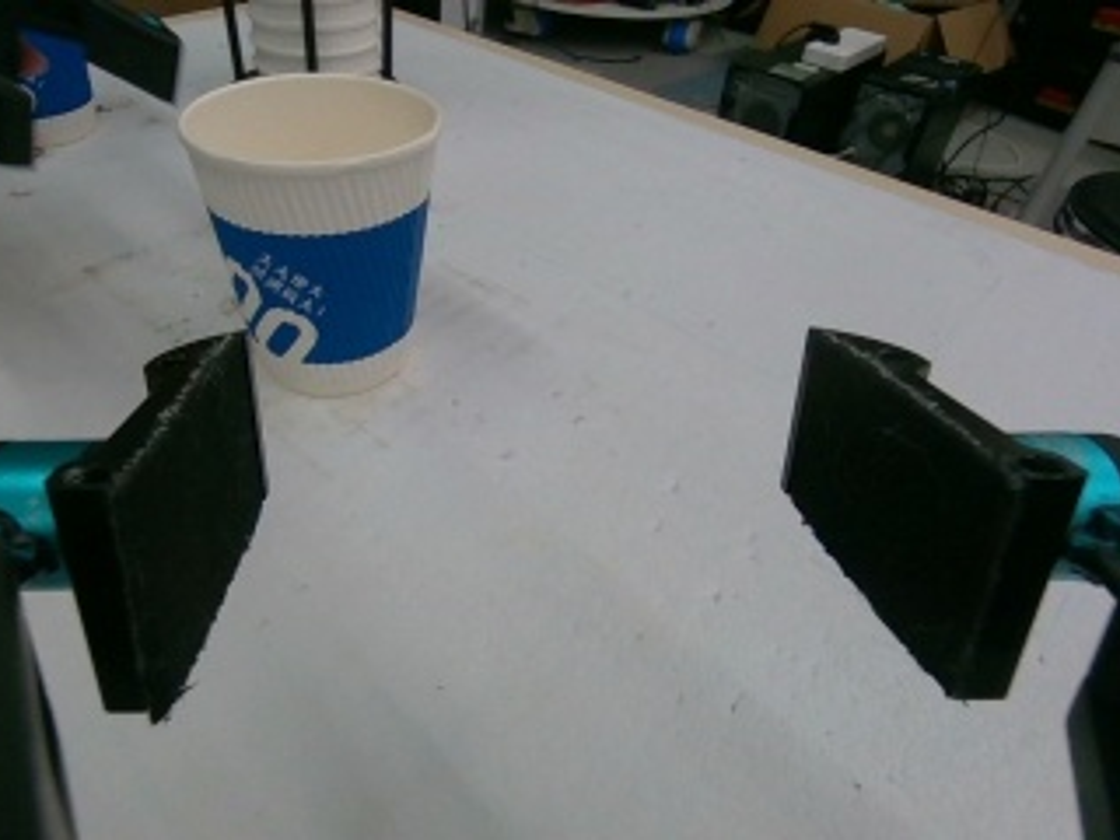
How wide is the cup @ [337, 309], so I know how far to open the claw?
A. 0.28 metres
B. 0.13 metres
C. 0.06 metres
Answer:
C. 0.06 metres
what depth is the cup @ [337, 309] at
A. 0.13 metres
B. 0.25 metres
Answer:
B. 0.25 metres
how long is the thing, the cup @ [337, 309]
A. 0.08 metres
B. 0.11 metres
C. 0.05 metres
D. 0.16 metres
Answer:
B. 0.11 metres
